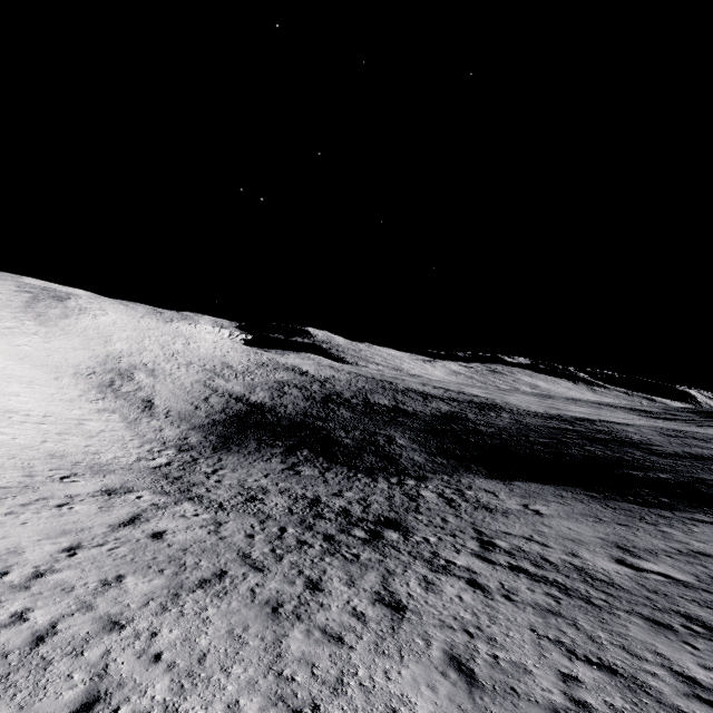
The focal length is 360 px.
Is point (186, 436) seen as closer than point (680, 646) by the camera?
No

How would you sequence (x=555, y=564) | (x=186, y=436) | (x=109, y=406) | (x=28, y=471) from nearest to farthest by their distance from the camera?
(x=555, y=564) → (x=28, y=471) → (x=186, y=436) → (x=109, y=406)

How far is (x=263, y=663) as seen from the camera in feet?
19.9

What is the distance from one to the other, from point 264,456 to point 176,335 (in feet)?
187

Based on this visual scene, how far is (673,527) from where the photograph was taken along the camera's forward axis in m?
17.5

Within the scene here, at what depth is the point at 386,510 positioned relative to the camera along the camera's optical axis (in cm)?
1964

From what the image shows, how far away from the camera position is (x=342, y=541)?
13914 mm

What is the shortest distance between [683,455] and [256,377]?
6422 centimetres

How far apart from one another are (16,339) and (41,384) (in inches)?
519

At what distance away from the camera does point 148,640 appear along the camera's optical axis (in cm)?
637

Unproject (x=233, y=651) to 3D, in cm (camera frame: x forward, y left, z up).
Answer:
(633, 219, -523)

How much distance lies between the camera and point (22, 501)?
46.5 ft

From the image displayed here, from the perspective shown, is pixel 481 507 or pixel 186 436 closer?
pixel 481 507

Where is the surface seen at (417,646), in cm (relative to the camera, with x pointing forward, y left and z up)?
(700, -119, -570)

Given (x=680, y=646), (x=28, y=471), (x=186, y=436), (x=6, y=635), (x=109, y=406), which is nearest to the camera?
(x=6, y=635)

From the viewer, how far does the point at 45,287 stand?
237 feet

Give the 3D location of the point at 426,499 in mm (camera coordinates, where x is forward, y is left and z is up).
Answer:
(22578, -4410, -9067)

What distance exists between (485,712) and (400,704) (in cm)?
129

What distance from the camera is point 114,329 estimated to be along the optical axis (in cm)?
6675

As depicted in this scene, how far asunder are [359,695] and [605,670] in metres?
4.87

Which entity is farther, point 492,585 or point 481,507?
point 481,507

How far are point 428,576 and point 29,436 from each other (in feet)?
102

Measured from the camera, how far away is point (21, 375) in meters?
40.6
